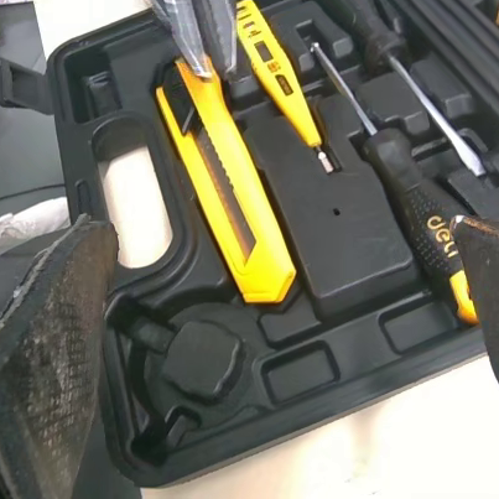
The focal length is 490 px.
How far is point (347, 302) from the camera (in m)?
0.18
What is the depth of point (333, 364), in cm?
17.2
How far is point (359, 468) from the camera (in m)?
0.16
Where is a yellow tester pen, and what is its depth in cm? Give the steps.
Location: (271, 66)
Edge pixels: (268, 94), (297, 80)
Size in pixels = sqrt((297 - 268)^2 + (94 - 80)^2) = 32 px
True size ≈ 1.5 cm
Distance from the camera = focal length * true size / size in pixels = 490 * 1.5 / 32 = 23.0 cm
